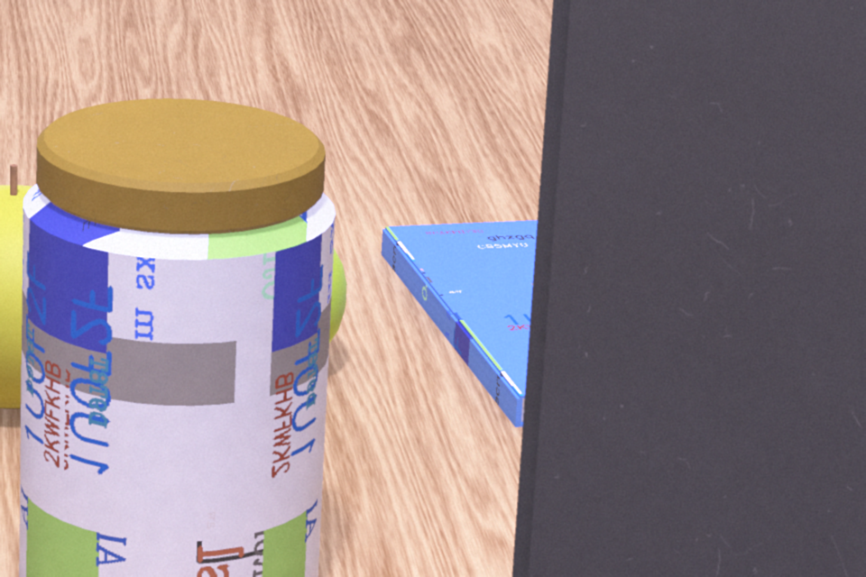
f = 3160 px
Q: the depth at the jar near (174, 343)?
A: 0.865 m
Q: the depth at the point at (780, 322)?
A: 0.559 m
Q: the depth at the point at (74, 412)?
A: 0.881 m
